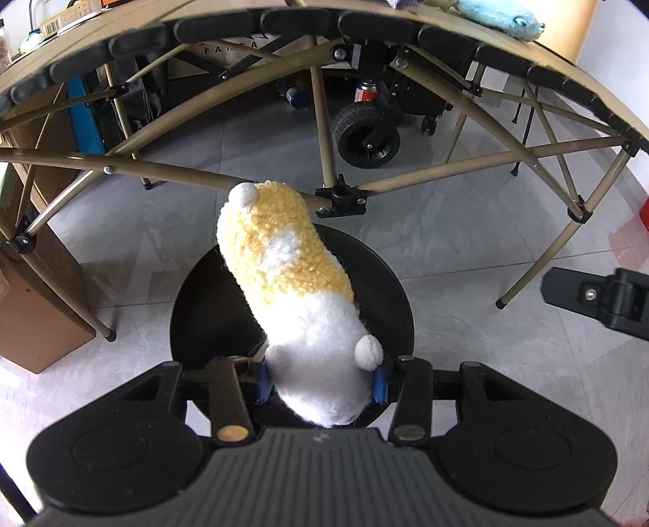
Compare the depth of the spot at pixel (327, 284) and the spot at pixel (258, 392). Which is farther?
the spot at pixel (327, 284)
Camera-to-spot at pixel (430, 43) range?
9.0 cm
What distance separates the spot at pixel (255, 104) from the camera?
95.8 cm
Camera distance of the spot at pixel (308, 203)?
27.0 cm
